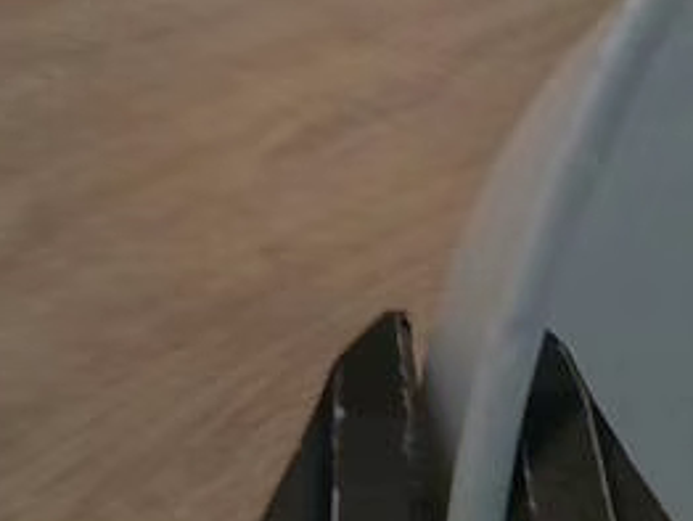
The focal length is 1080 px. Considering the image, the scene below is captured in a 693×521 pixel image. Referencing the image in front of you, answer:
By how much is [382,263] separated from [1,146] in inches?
5.77

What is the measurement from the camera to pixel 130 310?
324mm

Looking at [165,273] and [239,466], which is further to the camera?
[165,273]

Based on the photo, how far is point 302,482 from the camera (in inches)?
3.09

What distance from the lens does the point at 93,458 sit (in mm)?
279

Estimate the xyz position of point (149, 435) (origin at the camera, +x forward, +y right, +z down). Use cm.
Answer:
(28.7, -5.2, 4.6)

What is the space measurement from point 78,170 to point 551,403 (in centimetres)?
32.1

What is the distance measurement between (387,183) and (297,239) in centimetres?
4.8

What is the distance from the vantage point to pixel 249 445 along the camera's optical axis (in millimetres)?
286

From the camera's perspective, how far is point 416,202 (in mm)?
382

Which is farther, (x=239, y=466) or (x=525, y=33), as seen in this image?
(x=525, y=33)

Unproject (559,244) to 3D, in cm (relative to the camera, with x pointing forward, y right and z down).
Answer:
(7.1, 1.4, -0.1)

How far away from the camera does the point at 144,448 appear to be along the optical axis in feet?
0.929

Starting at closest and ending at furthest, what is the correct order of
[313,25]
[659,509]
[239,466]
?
[659,509], [239,466], [313,25]

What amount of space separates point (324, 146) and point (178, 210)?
68 millimetres

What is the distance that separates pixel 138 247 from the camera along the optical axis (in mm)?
348

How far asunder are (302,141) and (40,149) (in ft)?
0.313

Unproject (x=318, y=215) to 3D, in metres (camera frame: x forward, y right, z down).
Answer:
(0.369, -0.009, -0.016)

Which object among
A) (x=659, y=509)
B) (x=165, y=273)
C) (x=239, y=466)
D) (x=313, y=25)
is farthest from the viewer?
(x=313, y=25)

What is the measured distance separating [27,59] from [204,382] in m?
0.198

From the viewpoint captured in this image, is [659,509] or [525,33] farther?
[525,33]

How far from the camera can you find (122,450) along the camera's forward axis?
282mm

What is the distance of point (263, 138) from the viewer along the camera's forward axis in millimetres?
405
